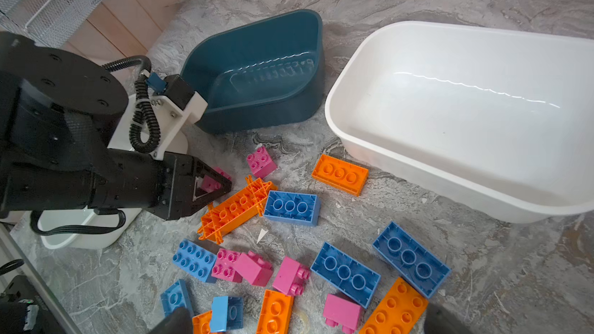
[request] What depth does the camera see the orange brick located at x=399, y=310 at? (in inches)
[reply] About 8.7 in
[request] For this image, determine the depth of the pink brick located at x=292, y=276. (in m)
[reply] About 0.244 m
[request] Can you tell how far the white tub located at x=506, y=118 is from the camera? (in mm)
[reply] About 263 mm
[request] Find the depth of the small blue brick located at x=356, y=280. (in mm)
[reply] About 240 mm
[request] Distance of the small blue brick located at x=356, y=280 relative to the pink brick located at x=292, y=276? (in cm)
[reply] About 6.5 cm
